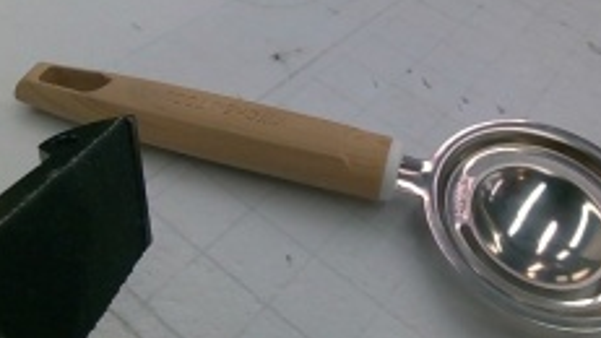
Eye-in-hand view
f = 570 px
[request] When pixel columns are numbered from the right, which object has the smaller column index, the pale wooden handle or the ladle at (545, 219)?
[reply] the ladle
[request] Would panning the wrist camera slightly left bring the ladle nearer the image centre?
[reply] no
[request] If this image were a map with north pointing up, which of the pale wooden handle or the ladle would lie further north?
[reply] the pale wooden handle
